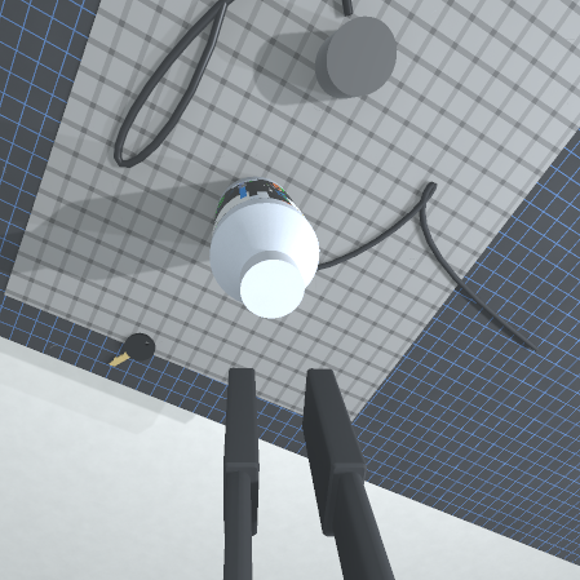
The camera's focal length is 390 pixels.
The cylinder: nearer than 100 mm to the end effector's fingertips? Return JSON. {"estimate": false}
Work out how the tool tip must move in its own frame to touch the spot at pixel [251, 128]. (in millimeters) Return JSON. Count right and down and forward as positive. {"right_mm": -3, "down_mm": -59, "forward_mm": 230}
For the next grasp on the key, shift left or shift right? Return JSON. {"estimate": "left"}
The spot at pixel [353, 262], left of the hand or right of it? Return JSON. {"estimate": "right"}
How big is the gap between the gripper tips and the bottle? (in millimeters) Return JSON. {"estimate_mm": 104}
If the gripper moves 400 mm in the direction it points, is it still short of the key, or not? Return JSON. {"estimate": false}
